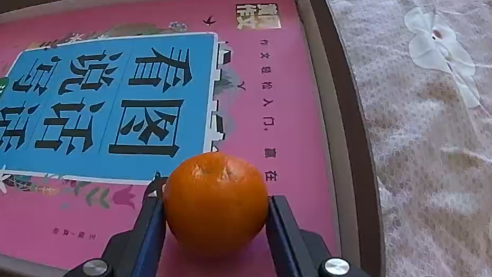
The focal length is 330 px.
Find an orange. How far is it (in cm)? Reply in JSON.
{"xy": [214, 202], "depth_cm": 10.1}
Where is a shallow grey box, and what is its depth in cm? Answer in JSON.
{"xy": [347, 90], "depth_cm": 14.6}
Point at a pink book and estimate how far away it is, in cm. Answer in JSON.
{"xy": [273, 100], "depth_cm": 17.8}
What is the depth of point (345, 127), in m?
0.144
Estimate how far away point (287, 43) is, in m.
0.204
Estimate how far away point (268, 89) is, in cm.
18.3
